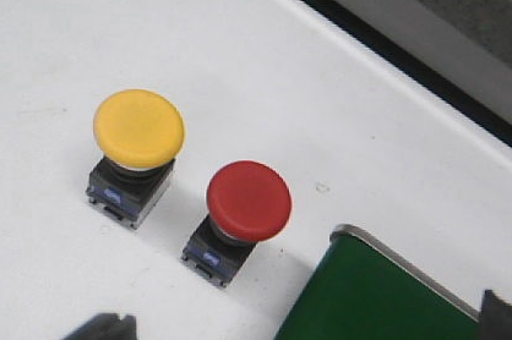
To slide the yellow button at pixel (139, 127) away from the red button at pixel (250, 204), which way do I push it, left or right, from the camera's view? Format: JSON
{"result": "left"}
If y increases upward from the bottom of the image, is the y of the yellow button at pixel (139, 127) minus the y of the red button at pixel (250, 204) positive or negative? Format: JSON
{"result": "positive"}
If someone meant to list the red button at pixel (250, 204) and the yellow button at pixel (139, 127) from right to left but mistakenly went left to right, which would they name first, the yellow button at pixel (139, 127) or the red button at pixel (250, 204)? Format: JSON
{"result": "the yellow button"}
